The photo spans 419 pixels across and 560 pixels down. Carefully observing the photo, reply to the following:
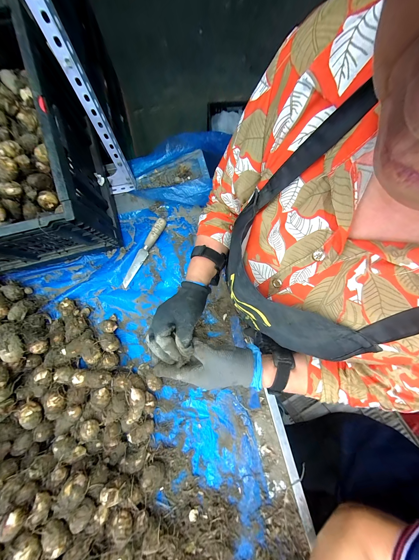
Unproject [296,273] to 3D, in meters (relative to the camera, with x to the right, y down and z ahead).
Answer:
(0.101, -0.007, 0.229)

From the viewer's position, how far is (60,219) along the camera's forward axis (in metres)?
0.328

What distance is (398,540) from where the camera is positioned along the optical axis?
0.325 meters

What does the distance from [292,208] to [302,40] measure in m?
0.131

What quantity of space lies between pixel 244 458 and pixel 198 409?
0.475 ft

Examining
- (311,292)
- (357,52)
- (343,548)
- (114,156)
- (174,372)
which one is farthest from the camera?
(114,156)

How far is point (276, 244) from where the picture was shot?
236mm

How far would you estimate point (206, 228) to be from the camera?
1.214 ft

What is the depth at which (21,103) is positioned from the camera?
0.436 meters

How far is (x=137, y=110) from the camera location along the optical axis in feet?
5.521

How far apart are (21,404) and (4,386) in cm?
5.9

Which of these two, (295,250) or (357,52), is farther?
(295,250)

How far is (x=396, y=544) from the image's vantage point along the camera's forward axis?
1.058 feet

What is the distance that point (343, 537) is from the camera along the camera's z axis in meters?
0.355

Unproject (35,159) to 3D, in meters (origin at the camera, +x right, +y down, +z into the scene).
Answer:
(-0.367, -0.254, 0.415)

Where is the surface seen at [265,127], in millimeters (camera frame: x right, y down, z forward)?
(59, -160, 207)

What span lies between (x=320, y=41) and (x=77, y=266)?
2.012ft

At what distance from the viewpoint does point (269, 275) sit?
0.260 metres

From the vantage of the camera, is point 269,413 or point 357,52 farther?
point 269,413

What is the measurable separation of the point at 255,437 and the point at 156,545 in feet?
0.876

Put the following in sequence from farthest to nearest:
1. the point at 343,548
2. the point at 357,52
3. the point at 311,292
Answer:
1. the point at 343,548
2. the point at 311,292
3. the point at 357,52

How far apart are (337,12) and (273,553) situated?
0.815 m
